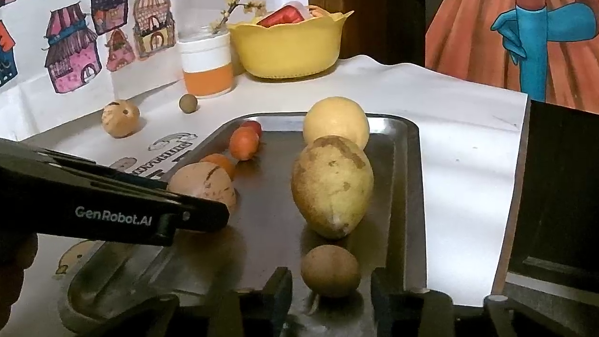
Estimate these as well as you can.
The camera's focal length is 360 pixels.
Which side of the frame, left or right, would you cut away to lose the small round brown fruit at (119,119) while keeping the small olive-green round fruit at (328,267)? left
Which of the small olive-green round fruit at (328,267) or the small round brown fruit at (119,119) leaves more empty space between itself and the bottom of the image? the small round brown fruit
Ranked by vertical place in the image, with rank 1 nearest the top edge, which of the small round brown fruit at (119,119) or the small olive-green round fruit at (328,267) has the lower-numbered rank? the small round brown fruit
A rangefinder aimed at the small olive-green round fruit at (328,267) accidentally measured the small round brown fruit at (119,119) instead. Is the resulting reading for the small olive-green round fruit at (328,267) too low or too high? too high
